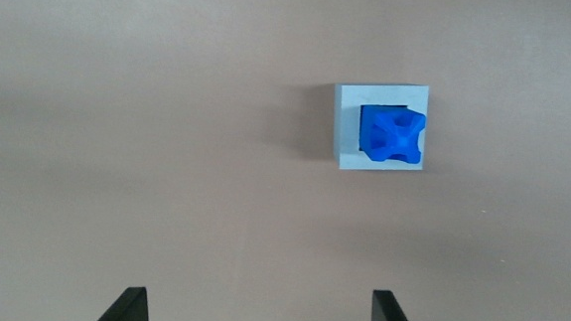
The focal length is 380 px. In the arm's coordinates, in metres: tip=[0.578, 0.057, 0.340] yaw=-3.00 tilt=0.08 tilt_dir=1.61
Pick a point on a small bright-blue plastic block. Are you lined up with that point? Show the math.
Small bright-blue plastic block: at (390, 127)
Going straight down, the gripper lands at: (285, 143)
Error right in the image ≈ 0.099 m
Error up in the image ≈ 0.036 m
Image right, in the arm's axes = (cos(yaw), sin(yaw)) = (cos(-3.00), sin(-3.00)) = (-0.990, -0.141)
Image up, in the arm's axes = (-sin(yaw), cos(yaw)) = (0.141, -0.990)
Move = error right × image right + error up × image up = 0.099 × (-0.990, -0.141) + 0.036 × (0.141, -0.990) = (-0.093, -0.050) m
New position = tip + move = (0.578, 0.057) + (-0.093, -0.050) = (0.485, 0.007) m
Length of the move = √((-0.093)² + (-0.050)²) = 0.106 m
Lined up (within 0.02 m)? 0.106 ≥ 0.02, so no
